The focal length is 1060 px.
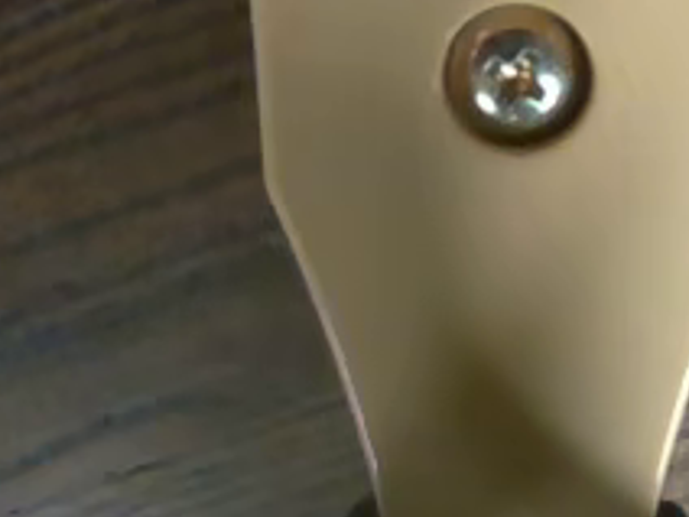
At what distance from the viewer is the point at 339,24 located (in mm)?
65

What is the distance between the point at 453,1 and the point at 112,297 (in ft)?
0.149

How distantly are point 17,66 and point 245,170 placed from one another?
2.0 centimetres

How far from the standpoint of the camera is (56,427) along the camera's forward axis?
10.1 cm

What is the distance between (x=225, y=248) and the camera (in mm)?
92

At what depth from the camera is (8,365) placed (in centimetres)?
10.0

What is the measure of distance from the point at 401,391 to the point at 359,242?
0.011 metres

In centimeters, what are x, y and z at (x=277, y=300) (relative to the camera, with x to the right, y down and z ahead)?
(-0.5, 0.3, 9.3)

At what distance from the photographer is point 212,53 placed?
86 millimetres

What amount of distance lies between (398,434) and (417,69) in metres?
0.026

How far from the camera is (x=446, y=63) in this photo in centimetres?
6.5

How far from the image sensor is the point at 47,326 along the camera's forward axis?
0.097 m

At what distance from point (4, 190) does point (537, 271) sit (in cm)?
4.8

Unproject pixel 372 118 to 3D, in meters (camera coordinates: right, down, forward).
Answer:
(0.002, -0.009, 0.067)

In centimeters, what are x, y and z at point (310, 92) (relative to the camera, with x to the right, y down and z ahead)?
(-0.2, -1.1, 6.7)

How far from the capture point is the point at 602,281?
0.069 metres

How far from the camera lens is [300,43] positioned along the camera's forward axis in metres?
0.066
